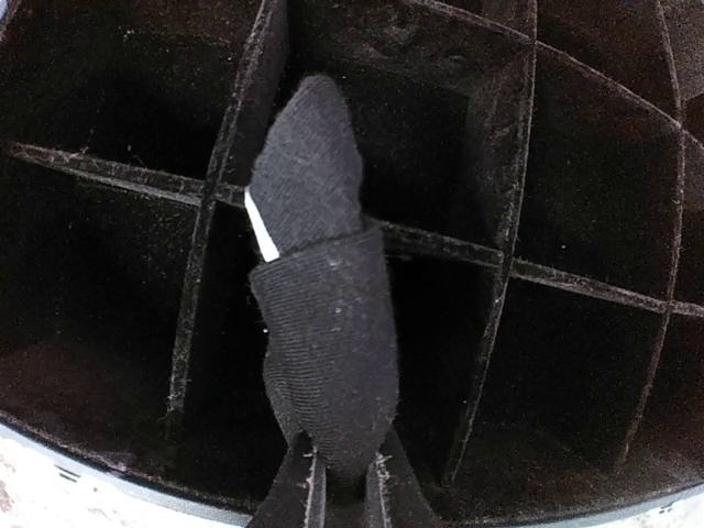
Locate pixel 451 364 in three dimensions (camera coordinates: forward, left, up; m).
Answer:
(0.120, -0.037, -0.034)

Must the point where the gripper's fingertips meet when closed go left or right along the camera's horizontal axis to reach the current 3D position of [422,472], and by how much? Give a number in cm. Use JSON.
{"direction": "right", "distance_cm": 2.7}

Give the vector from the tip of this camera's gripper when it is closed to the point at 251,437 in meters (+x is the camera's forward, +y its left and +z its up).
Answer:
(0.016, 0.029, -0.004)

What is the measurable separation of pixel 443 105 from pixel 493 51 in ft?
0.13

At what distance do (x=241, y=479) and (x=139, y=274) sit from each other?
9.6 centimetres

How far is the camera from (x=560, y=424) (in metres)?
0.16

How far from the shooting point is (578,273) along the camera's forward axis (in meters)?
0.16

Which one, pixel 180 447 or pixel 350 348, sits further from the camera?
pixel 180 447

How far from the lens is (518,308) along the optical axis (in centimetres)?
15.9

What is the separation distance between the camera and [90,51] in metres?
0.12

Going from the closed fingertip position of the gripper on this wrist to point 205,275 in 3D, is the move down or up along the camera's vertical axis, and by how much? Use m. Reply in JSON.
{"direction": "up", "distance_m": 0.049}

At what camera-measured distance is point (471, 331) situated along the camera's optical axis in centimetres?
11.4

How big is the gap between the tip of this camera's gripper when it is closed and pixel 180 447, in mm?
48

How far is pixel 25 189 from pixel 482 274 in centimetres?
17.3

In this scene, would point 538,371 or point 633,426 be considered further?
point 538,371

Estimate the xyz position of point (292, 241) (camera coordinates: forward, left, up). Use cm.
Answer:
(6.1, 0.8, 0.4)

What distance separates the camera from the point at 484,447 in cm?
13.8

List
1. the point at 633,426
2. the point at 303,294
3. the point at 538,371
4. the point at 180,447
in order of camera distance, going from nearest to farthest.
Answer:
the point at 303,294 → the point at 180,447 → the point at 633,426 → the point at 538,371

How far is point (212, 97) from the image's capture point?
5.62 inches

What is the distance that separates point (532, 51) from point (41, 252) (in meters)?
0.21

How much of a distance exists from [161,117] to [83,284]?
82 millimetres

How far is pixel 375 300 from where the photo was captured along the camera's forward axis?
62 mm

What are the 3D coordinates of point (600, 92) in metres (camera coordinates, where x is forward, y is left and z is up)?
(0.115, -0.103, 0.068)

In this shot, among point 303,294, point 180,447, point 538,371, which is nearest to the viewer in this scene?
point 303,294

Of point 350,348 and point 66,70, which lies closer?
point 350,348

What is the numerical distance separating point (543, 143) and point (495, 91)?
0.166 feet

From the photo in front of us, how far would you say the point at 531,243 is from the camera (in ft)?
0.52
